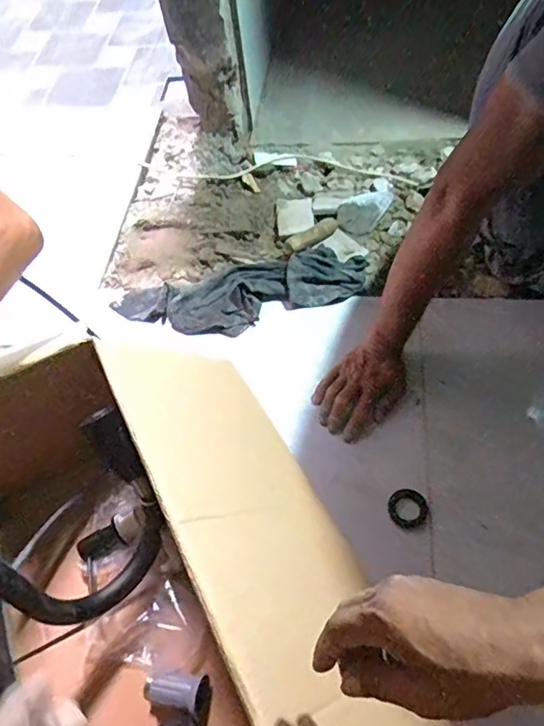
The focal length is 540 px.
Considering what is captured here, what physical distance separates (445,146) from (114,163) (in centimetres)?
74.7

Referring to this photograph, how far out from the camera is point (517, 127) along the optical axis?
2.014 feet

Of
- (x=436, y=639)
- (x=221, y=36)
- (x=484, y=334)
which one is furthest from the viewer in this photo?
(x=221, y=36)

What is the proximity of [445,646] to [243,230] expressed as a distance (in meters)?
0.91

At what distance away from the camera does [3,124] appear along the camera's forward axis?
136.7cm

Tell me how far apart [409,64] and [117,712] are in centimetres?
120.8

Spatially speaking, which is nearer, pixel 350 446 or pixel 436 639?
pixel 436 639

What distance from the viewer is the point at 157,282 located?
102.9cm

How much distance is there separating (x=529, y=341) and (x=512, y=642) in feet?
2.21

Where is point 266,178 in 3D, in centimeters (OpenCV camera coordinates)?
(-1.2, -40.6, 118.0)

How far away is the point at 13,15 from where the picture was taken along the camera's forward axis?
1.60 meters

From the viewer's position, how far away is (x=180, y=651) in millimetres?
651

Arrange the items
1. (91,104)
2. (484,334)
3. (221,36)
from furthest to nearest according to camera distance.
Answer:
1. (91,104)
2. (221,36)
3. (484,334)

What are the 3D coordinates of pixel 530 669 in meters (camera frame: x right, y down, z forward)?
(0.147, 0.174, 0.304)

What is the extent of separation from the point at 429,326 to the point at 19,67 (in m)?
1.36

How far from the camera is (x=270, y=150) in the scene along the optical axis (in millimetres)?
1246

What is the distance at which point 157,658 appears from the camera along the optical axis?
0.65 m

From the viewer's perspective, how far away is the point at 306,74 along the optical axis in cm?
131.1

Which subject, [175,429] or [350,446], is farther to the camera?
[350,446]

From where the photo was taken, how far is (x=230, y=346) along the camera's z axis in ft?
3.02

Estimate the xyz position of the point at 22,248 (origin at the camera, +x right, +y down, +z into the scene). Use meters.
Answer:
(-0.298, -0.136, 0.640)

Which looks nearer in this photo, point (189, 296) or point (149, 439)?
point (149, 439)

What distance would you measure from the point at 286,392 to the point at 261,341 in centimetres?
9.9
